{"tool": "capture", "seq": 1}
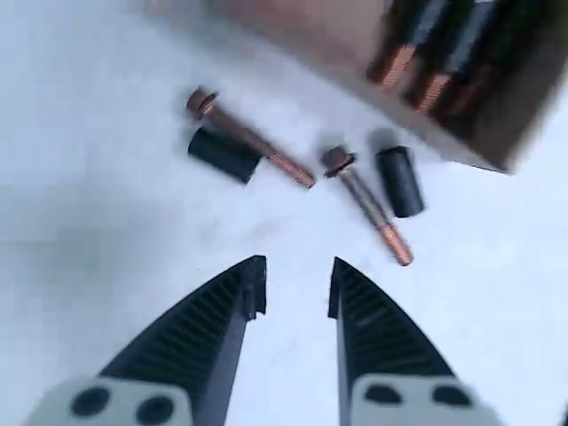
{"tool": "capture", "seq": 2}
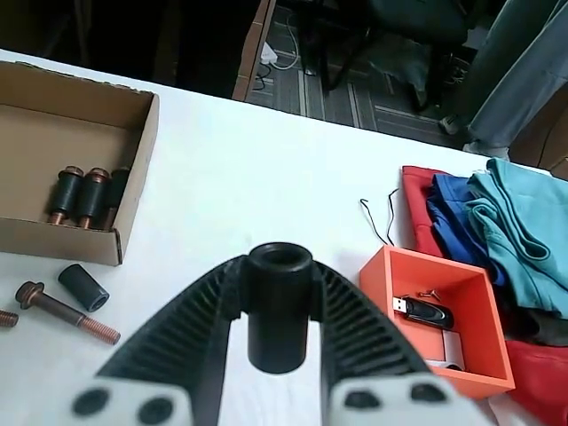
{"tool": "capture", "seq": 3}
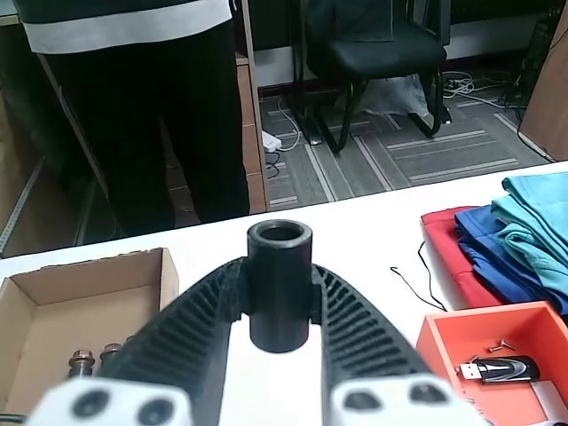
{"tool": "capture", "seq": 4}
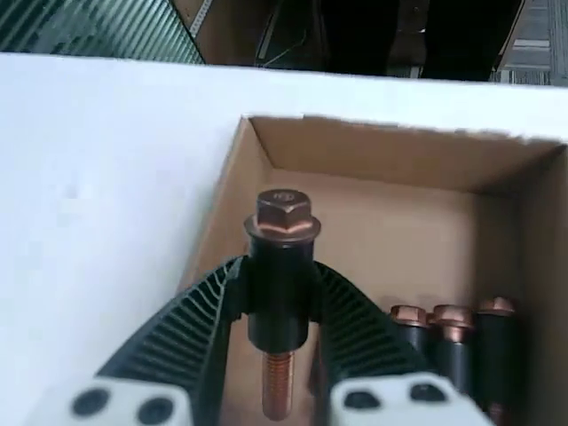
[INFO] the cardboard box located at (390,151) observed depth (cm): 20
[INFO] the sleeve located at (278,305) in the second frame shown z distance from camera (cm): 13
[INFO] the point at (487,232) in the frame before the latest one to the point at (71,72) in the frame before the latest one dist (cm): 73
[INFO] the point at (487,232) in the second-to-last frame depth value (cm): 39
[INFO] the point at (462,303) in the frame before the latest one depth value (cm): 38
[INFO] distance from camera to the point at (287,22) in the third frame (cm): 167
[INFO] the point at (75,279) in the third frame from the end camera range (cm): 29
